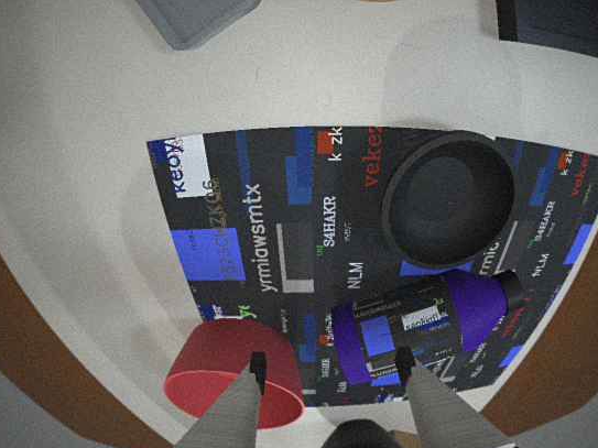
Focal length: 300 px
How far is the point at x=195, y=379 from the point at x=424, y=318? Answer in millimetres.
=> 211
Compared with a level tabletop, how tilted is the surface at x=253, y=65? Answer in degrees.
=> 0
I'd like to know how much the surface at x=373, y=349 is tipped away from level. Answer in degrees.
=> 40
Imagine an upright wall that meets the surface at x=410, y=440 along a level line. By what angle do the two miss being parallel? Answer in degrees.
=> 0
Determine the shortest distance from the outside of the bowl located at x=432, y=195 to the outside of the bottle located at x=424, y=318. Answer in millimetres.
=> 9
